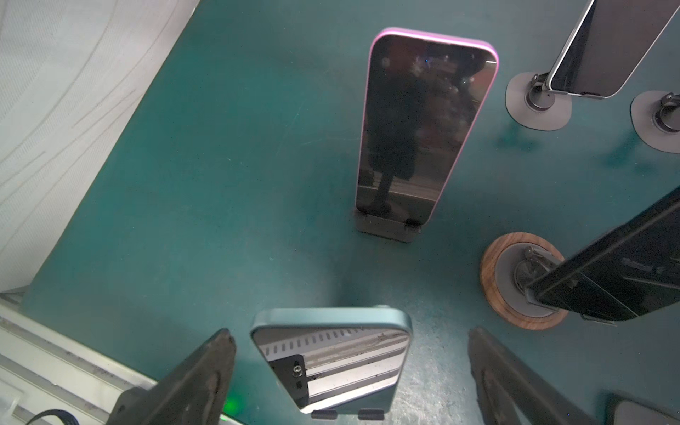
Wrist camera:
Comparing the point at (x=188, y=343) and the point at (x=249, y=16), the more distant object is the point at (x=249, y=16).
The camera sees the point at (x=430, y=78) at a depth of 139 millimetres.
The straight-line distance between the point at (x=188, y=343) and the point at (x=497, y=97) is 468 millimetres.
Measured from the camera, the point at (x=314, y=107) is 331 millimetres away.
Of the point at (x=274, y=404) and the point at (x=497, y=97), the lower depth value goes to the point at (x=274, y=404).
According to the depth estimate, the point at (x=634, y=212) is 270 millimetres from the camera.
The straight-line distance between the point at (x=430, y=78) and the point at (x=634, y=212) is 314 millimetres.
